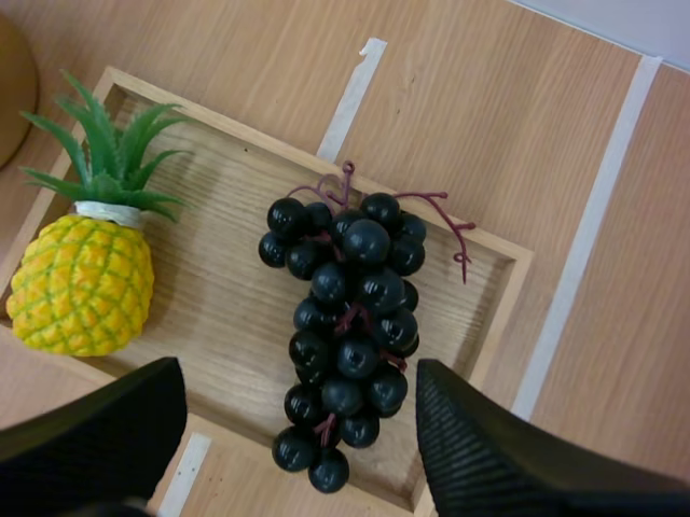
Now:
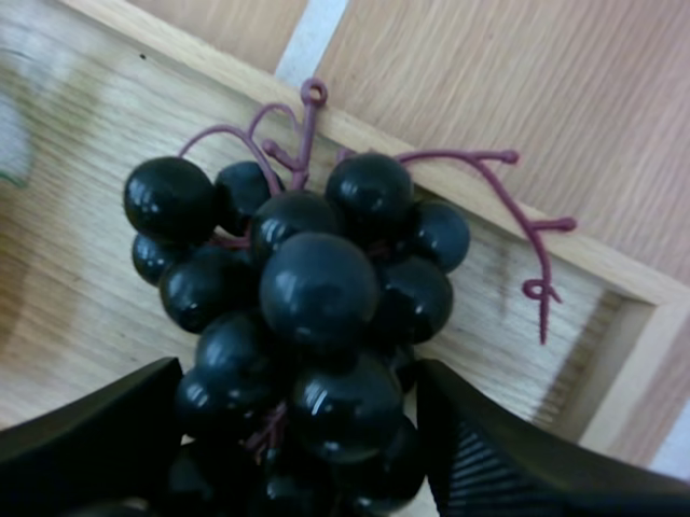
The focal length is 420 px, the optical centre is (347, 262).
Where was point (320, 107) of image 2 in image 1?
[351, 173]
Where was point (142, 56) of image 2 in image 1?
[245, 150]
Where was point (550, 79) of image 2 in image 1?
[459, 155]
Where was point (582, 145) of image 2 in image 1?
[479, 187]
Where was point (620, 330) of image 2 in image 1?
[504, 276]
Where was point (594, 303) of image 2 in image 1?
[492, 266]
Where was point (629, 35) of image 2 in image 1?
[494, 133]
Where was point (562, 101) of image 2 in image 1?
[466, 166]
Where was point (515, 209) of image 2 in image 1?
[448, 219]
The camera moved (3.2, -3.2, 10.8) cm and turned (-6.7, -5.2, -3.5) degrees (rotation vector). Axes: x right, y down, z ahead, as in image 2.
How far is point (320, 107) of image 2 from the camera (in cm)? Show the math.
In image 1: (351, 173)
Lens distortion: small
With the camera's turn undone = (351, 173) rotated by (6.7, 5.2, 3.5) degrees = (397, 121)
Disparity in x = 397 - 320 = 77 px
Pixels from centre = 397 - 347 = 50 px
Depth = (focal length * move right - pixels from centre * move ahead) / disparity = (420 * 3.2 - 50 * 10.8) / 77 = (1344 - 540) / 77 = 804 / 77 = 10.4 cm
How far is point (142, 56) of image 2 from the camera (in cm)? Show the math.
In image 1: (245, 150)
Lens distortion: small
With the camera's turn undone = (245, 150) rotated by (6.7, 5.2, 3.5) degrees = (290, 93)
Disparity in x = 290 - 142 = 148 px
Pixels from centre = 290 - 347 = -57 px
Depth = (focal length * move right - pixels from centre * move ahead) / disparity = (420 * 3.2 - (-57) * 10.8) / 148 = (1344 - (-615.6)) / 148 = 1959.6 / 148 = 13.2 cm
